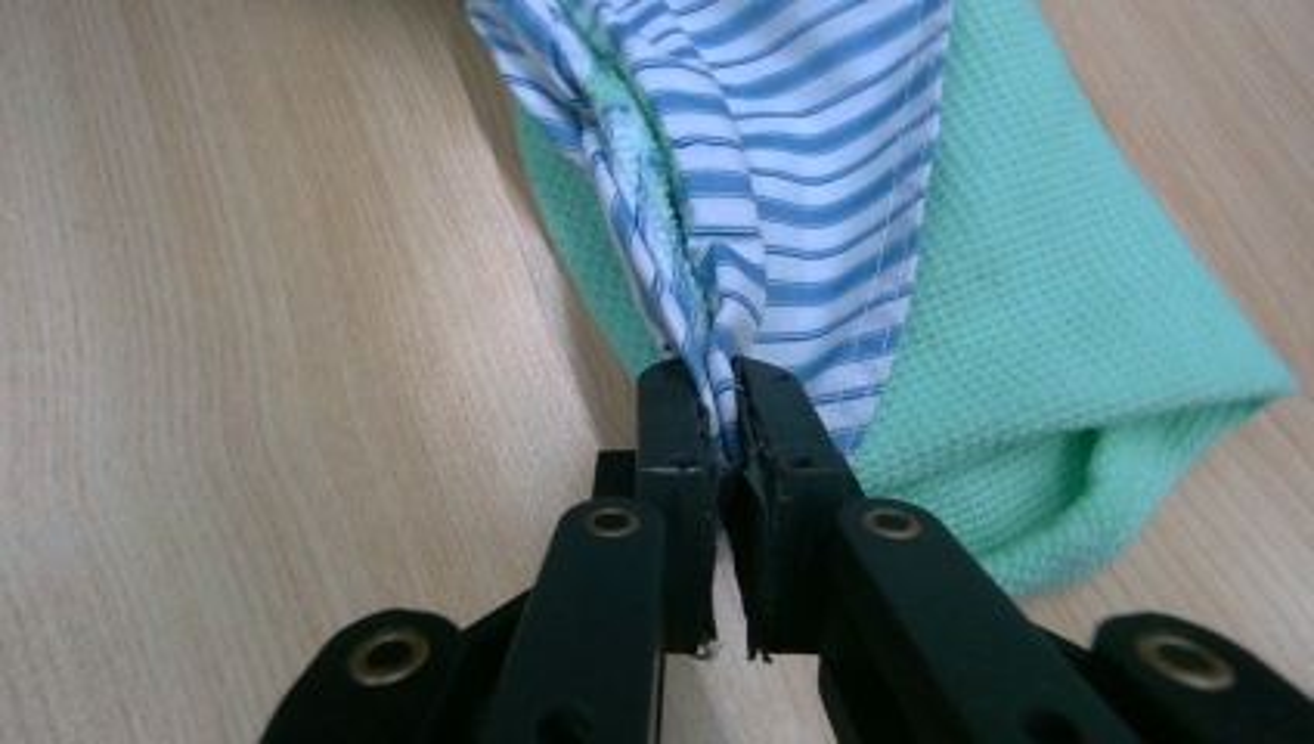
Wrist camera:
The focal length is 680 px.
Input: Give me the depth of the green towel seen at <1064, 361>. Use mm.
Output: Approximately 134 millimetres
